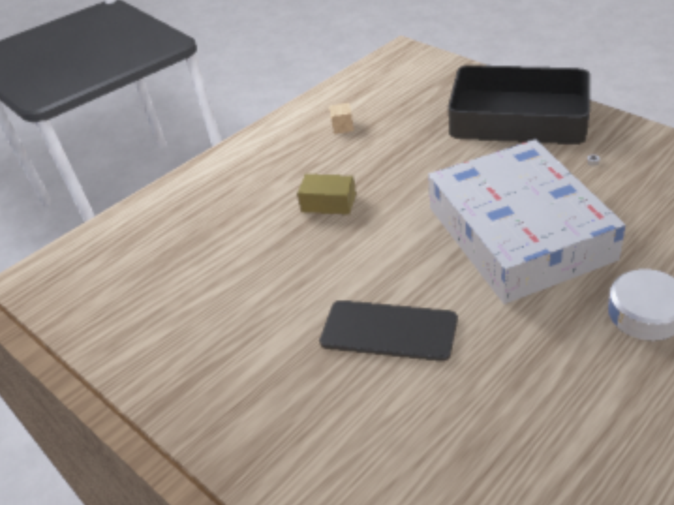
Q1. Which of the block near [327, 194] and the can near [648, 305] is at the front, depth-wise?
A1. the can

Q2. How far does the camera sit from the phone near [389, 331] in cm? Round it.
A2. 82cm

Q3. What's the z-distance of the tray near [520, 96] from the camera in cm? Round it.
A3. 116cm

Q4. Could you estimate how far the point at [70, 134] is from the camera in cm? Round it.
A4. 248cm

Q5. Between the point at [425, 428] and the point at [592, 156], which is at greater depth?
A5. the point at [592, 156]

